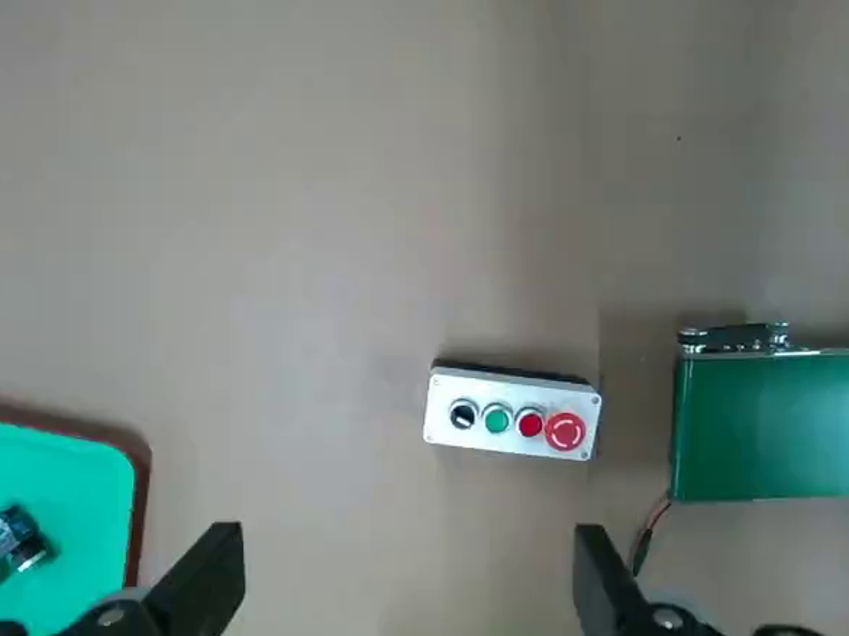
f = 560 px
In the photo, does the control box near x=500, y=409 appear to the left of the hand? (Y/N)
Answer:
N
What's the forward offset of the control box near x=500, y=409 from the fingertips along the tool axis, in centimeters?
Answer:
Along the gripper's pointing direction, the control box near x=500, y=409 lies ahead of the fingertips by 38.9 cm.
